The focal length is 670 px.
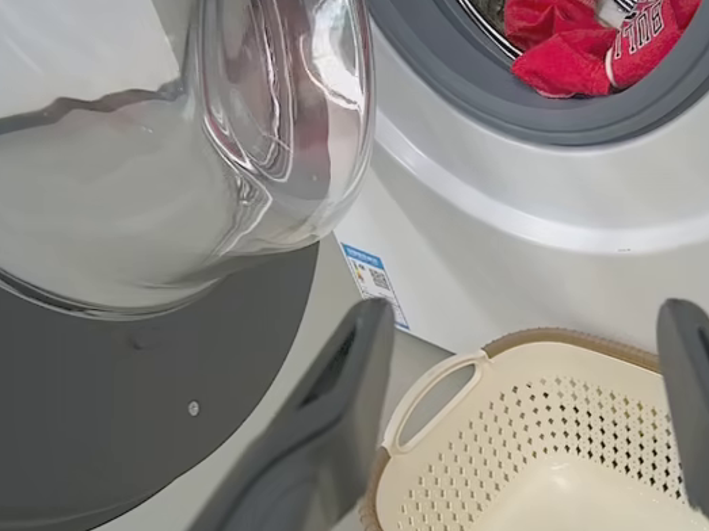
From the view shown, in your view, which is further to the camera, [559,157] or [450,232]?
[450,232]

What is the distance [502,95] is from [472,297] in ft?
0.69

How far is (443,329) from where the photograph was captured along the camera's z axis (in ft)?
2.33

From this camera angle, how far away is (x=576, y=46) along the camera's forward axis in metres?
0.48

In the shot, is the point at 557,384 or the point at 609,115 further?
the point at 557,384

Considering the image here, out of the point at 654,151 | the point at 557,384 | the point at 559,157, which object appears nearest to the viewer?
the point at 654,151

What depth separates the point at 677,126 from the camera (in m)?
0.38

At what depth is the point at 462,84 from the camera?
0.51 metres

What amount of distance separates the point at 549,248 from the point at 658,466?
0.693ft

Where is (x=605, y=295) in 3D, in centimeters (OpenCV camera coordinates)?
(19.0, 2.4, 48.5)

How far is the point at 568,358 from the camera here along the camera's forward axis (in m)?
0.54

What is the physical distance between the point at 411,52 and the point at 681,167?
0.23 m

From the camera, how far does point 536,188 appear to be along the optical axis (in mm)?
501

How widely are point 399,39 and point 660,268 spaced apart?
268mm

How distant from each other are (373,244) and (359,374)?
0.62 m

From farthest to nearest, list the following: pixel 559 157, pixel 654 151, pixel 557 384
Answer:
1. pixel 557 384
2. pixel 559 157
3. pixel 654 151

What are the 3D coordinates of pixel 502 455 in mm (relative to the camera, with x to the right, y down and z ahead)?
(130, 171, 582)

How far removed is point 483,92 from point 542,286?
165 millimetres

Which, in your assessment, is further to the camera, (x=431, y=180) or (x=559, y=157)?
(x=431, y=180)

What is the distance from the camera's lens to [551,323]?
556 millimetres

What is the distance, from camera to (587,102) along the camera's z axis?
444 mm

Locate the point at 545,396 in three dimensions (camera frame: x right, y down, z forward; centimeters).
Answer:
(16.6, 11.7, 56.9)

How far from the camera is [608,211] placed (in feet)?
1.50
